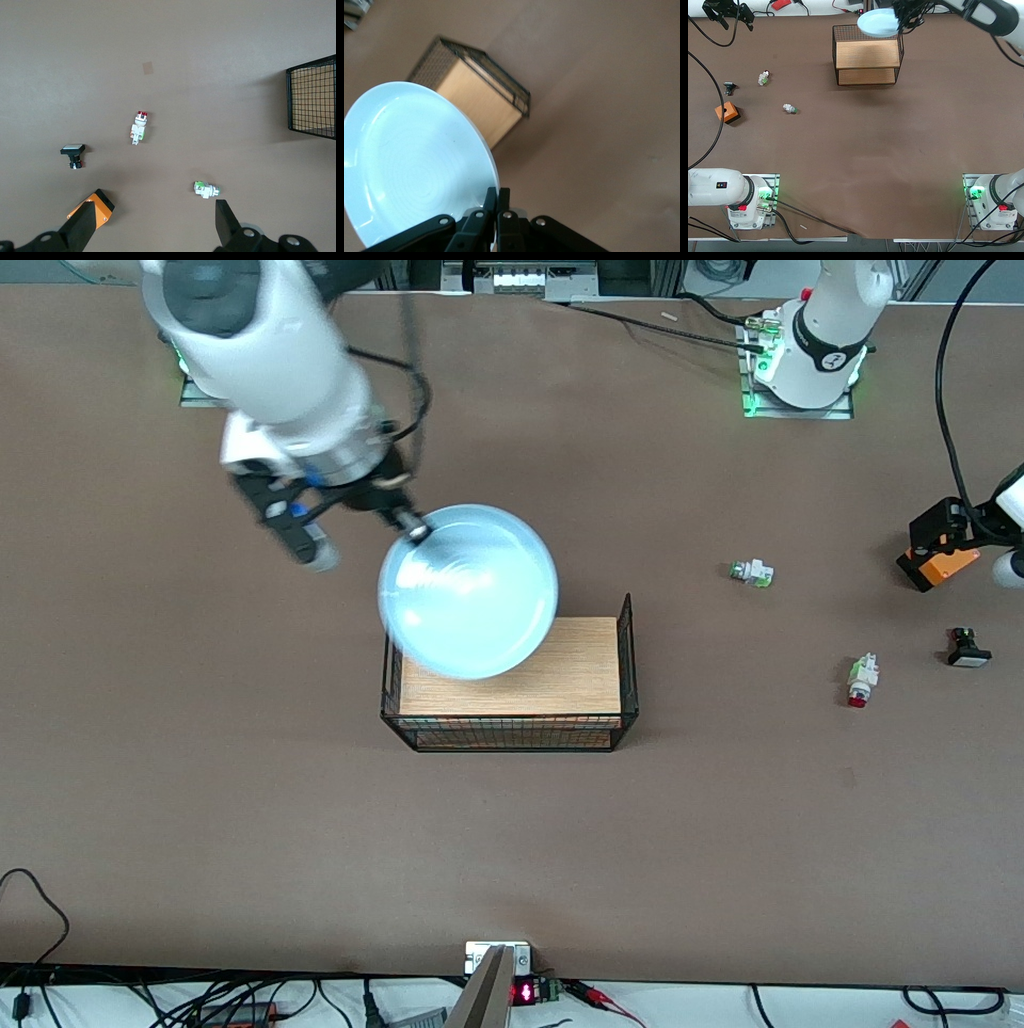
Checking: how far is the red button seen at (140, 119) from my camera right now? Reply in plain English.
It's roughly 49.4 cm from the lens.
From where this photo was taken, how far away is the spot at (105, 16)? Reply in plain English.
49.2 cm.
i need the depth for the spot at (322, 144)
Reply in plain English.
That's 53.7 cm.
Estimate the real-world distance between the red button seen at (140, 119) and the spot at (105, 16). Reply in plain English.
Best guess: 26.6 cm.
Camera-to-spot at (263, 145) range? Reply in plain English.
That's 53.7 cm.
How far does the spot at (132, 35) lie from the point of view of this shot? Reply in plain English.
Roughly 49.9 cm.
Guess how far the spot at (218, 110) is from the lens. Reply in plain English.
Looks like 52.5 cm.
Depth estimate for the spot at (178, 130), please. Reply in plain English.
It's roughly 53.2 cm from the lens.
